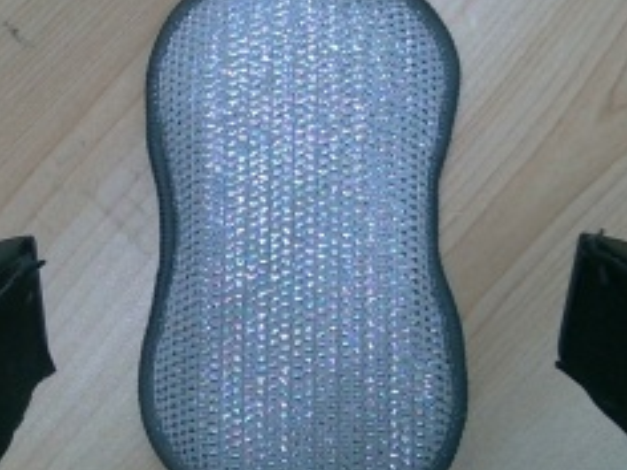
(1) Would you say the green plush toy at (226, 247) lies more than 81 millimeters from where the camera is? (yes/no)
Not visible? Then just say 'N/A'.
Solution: N/A
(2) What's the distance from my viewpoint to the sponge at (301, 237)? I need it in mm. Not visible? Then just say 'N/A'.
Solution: 178 millimeters
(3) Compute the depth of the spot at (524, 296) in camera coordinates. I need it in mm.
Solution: 193 millimeters
